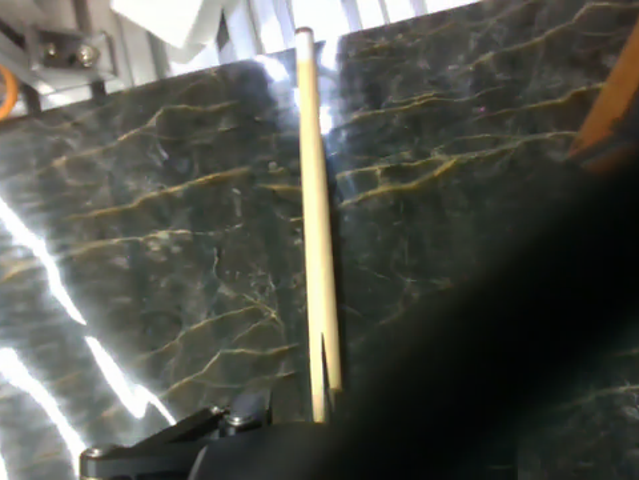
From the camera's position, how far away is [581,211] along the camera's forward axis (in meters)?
0.347

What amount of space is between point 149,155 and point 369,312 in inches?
6.18

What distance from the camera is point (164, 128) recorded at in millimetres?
353

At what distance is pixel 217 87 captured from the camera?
355mm

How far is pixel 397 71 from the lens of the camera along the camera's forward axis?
35.7 cm

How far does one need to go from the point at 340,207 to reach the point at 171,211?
9.8 centimetres

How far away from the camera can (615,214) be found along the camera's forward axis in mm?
346

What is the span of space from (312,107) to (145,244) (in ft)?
0.411

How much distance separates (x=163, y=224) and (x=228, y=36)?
11.9cm

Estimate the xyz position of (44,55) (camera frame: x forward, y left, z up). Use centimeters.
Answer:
(33.2, 15.3, 10.2)

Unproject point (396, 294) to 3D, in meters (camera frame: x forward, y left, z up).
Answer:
(0.341, -0.043, -0.031)

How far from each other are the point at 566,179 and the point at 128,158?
0.254m

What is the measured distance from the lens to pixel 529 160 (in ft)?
1.148

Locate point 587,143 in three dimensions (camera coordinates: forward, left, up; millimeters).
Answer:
(328, -144, 52)

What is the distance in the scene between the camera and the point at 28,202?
0.348 m

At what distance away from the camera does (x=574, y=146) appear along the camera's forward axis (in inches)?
13.79

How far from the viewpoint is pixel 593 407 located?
0.335m

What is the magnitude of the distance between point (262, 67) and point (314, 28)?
0.129 ft
